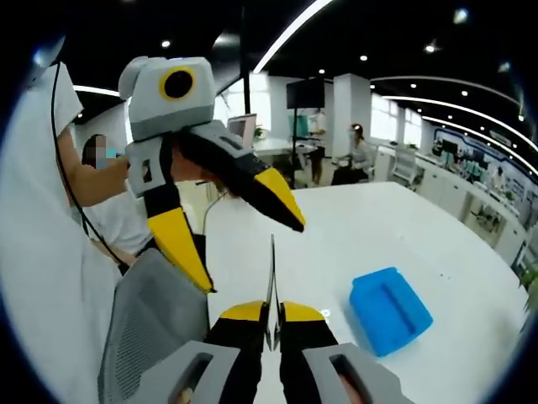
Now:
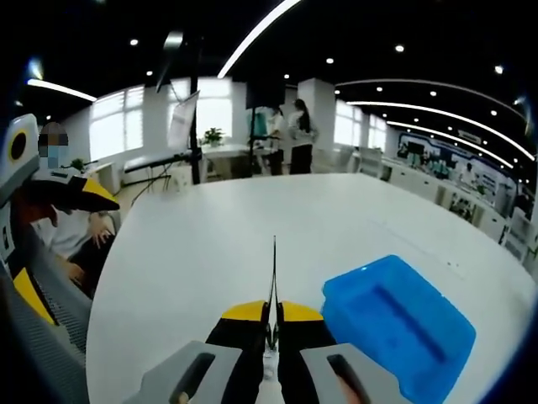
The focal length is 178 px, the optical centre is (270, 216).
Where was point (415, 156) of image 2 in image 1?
[449, 155]
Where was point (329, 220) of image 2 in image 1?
[361, 235]
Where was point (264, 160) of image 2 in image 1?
[305, 158]
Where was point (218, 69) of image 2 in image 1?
[253, 64]
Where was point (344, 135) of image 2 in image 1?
[380, 129]
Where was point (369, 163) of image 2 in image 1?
[404, 163]
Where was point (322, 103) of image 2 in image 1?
[358, 98]
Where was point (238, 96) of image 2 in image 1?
[275, 90]
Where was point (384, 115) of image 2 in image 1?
[419, 110]
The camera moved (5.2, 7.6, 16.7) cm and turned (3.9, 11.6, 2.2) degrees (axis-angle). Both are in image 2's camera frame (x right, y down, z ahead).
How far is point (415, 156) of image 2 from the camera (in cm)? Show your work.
Same point in image 1: (449, 155)
Lens distortion: too large to triangulate
Depth ~ 352.0 cm
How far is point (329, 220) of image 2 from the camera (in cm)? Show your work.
Same point in image 1: (361, 235)
Lens distortion: too large to triangulate
Depth ~ 38.0 cm
